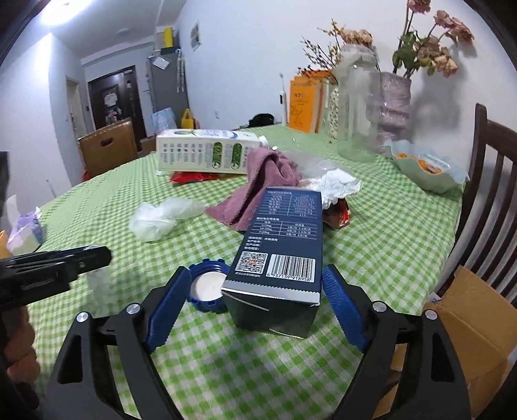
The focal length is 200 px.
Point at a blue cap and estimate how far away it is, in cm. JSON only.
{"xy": [207, 266], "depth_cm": 18.5}
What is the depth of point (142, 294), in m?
0.17
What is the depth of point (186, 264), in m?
0.21
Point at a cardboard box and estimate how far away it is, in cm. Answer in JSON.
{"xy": [271, 286], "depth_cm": 11.0}
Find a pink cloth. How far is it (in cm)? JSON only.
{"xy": [270, 168], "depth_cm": 22.6}
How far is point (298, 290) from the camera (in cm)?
10.6
